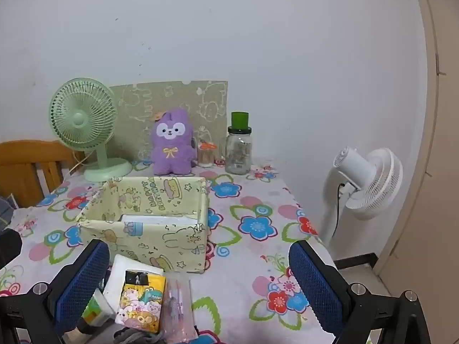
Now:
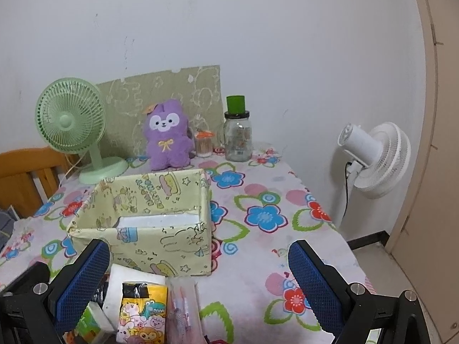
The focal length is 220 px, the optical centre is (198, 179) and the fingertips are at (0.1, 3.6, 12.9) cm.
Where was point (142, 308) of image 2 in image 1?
[141, 294]
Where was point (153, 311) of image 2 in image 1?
[151, 298]
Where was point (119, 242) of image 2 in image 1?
[125, 235]
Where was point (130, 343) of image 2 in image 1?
[127, 325]
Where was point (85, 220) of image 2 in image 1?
[93, 213]
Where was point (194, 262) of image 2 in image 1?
[190, 259]
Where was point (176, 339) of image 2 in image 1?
[169, 326]
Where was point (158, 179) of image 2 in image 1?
[163, 183]
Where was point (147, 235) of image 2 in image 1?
[151, 230]
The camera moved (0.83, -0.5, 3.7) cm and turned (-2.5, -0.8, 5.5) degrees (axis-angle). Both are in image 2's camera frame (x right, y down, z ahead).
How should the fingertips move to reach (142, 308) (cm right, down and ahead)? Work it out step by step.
Same point in image 1: (141, 294)
Lens distortion: too large to triangulate
Depth ≈ 20.0 cm
Right of the camera ≈ -6.0 cm
Down from the camera ≈ 13.7 cm
Offset = (right, down, depth) - fingertips = (-6.0, 13.7, 20.0) - (0.1, 3.6, 12.9) = (-6.1, 10.1, 7.1) cm
Between the fingers? no
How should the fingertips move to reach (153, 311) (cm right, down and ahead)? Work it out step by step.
Same point in image 1: (151, 298)
Lens distortion: too large to triangulate
Depth ≈ 19.7 cm
Right of the camera ≈ -4.7 cm
Down from the camera ≈ 13.9 cm
Offset = (right, down, depth) - fingertips = (-4.7, 13.9, 19.7) - (0.1, 3.6, 12.9) = (-4.8, 10.3, 6.8) cm
Between the fingers? no
